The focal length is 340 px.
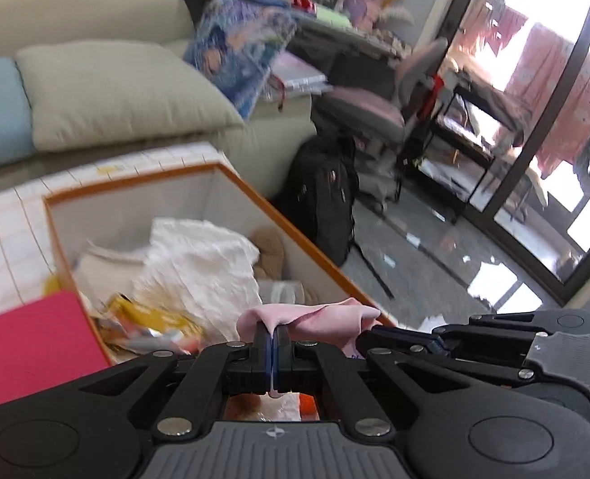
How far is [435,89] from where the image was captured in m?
1.321

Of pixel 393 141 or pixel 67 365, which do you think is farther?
pixel 393 141

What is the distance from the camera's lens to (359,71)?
1.889 m

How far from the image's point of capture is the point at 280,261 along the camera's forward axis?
0.348m

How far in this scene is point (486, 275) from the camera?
5.183 feet

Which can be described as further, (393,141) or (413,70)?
(393,141)

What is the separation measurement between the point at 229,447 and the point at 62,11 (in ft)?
4.311

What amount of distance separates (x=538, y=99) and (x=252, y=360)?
256.7 cm

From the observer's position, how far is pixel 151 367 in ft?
0.269

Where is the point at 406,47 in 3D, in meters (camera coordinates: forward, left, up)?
(1.702, -0.682, 1.148)

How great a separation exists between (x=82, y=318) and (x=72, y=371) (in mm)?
39

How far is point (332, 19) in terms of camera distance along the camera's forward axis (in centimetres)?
120.3

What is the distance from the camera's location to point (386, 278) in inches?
48.28

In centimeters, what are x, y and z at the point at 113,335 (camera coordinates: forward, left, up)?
(24.8, 15.3, -8.1)

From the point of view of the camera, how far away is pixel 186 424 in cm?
5.8

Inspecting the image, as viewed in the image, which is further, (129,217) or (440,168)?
(440,168)

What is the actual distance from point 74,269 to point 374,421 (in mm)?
372

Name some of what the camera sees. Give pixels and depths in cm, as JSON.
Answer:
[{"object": "pink cloth", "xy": [318, 324], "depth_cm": 15.4}, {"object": "black backpack", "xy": [323, 199], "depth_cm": 93.2}, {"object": "orange-rimmed storage box", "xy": [300, 236], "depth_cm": 33.6}, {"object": "bench", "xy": [3, 214], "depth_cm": 33.3}, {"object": "beige cushion", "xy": [115, 92], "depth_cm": 49.7}, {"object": "brown plush toy", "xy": [270, 247], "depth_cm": 35.0}]
